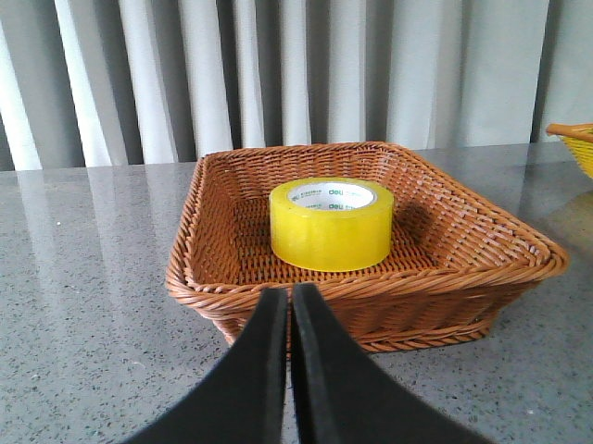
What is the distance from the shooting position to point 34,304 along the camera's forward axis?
36.2 cm

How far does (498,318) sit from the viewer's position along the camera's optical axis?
1.074 feet

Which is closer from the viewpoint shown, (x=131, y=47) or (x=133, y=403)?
(x=133, y=403)

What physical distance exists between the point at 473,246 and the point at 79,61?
614 mm

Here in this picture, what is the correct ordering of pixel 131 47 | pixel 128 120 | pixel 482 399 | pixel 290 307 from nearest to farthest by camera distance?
pixel 290 307, pixel 482 399, pixel 131 47, pixel 128 120

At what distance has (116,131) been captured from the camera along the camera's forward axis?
2.441ft

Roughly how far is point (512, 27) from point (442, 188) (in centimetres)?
44.1

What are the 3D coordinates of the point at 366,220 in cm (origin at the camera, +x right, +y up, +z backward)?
(5.6, -1.5, -36.3)

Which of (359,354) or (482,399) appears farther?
(482,399)

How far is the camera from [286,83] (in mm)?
737

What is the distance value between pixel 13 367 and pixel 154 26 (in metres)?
0.538

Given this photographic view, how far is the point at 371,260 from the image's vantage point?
378 mm

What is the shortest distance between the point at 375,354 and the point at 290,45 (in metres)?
0.543

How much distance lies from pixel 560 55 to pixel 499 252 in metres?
0.567

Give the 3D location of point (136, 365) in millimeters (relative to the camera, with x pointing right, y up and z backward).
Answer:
(-102, -105, -290)

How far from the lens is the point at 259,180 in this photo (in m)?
0.547

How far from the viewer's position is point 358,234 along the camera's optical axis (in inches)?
14.29

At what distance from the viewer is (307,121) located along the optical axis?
76.4 cm

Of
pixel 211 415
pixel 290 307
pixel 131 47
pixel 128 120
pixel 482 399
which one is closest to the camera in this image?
pixel 211 415

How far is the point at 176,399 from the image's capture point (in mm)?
262

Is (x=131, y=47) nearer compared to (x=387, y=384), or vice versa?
(x=387, y=384)

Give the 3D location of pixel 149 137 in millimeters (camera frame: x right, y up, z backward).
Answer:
(-243, 106, -751)
